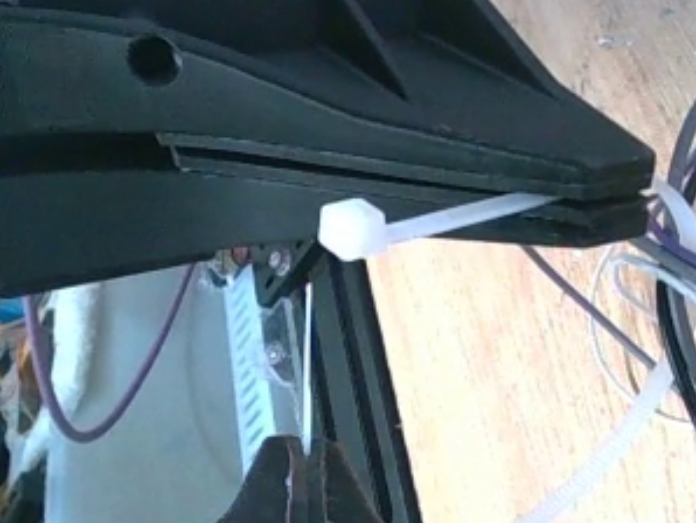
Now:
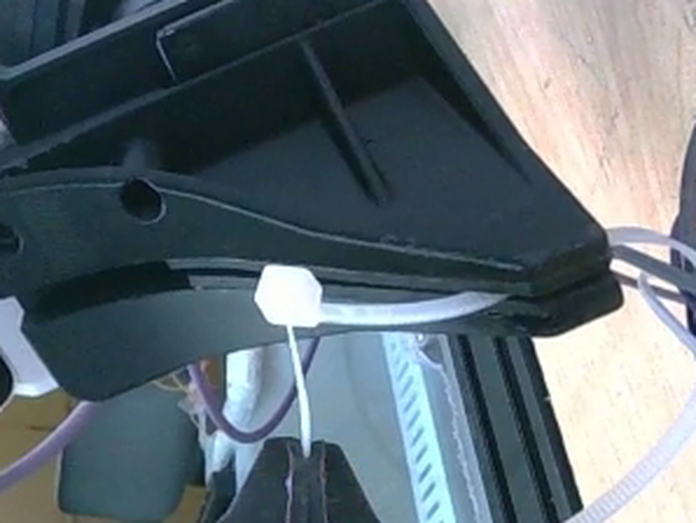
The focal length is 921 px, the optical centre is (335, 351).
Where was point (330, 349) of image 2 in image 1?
[170, 356]
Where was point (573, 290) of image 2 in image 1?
moved
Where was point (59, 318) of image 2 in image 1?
moved
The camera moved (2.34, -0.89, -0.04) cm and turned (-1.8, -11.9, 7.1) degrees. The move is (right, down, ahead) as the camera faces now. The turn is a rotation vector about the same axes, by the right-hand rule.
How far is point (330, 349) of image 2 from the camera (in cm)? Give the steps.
In image 1: (170, 356)
Lens distortion: small
With the camera's turn undone = (170, 356) rotated by (1.8, 11.9, -7.1) degrees = (363, 335)
Parallax in x = 363 − 330 = 33 px
Pixels from centre = 363 − 335 = 28 px
Depth = (focal length × move right − pixels from centre × move ahead) ÷ parallax = (921 × 2.34 − 28 × (-0.04)) ÷ 33 = (2155.14 − (-1.12)) ÷ 33 = 2156.26 ÷ 33 = 65.3 cm
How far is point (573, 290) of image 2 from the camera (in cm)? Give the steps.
In image 1: it moved, so can't triangulate
Depth ≈ 13.0 cm
